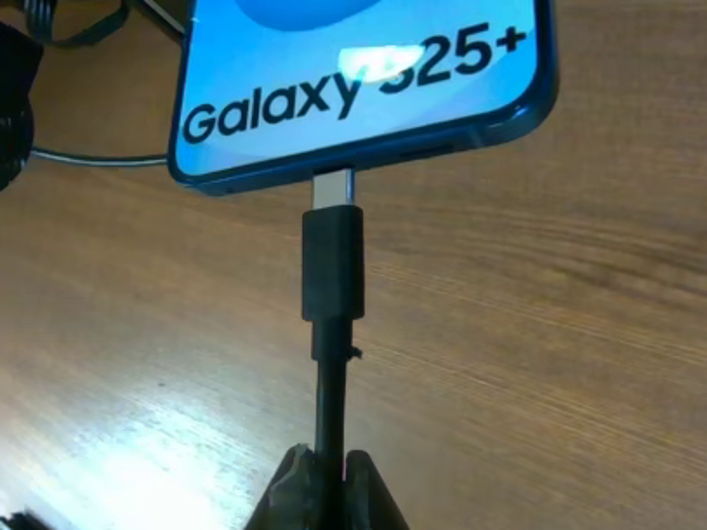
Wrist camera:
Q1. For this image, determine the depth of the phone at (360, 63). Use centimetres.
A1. 10.0 cm

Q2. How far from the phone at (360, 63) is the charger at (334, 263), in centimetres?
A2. 3.6 cm

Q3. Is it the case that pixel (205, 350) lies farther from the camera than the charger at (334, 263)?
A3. yes

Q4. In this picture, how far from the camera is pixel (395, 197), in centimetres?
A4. 38.5 cm

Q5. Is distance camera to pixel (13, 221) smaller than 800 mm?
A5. yes

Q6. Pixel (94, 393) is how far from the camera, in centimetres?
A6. 48.9 cm

